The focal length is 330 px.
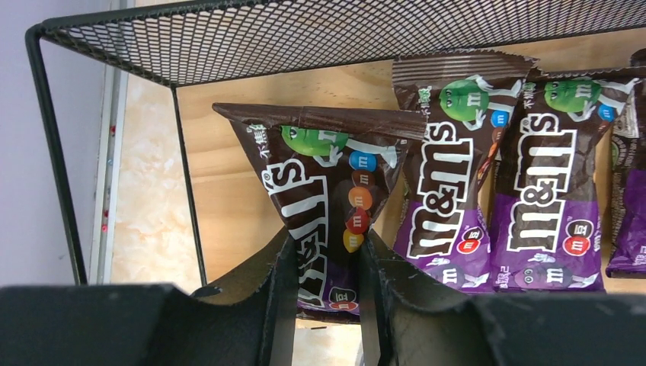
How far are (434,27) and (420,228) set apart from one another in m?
0.092

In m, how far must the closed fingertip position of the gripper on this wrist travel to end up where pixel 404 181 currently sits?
0.050

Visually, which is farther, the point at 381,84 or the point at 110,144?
the point at 110,144

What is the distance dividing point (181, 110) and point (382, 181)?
135 mm

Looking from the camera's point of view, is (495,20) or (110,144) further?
(110,144)

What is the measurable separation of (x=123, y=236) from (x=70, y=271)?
0.282ft

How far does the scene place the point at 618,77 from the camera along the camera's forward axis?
0.147 metres

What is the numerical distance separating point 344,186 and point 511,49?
0.444ft

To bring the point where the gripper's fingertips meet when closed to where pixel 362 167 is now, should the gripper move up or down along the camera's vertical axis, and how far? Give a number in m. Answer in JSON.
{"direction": "up", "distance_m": 0.024}

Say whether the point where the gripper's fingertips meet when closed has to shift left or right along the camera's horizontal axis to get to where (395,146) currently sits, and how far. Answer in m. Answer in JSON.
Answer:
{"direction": "right", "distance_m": 0.021}

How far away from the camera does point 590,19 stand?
0.490 feet

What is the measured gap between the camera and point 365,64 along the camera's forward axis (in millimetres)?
177

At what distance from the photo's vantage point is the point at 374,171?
105mm

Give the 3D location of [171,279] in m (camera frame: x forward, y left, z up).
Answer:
(0.383, 0.183, -0.112)

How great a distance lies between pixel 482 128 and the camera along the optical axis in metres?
0.150

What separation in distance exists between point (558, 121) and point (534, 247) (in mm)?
64

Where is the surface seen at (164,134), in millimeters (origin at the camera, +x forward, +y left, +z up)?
(359, 179, 53)

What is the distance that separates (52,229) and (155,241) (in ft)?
0.351

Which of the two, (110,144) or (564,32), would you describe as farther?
(110,144)

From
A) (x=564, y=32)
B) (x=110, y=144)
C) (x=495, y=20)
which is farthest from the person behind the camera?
(x=110, y=144)

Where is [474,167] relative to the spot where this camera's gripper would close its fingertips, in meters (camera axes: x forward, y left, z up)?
(0.005, -0.068, 0.027)

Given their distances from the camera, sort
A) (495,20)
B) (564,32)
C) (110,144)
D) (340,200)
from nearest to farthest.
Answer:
(340,200) < (495,20) < (564,32) < (110,144)

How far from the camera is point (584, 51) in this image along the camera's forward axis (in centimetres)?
17.1

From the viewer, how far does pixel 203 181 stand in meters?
0.190

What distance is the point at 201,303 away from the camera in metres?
0.041

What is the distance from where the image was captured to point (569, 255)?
0.165 metres

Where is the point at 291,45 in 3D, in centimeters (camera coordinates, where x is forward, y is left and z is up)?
(14.3, 1.6, 6.0)
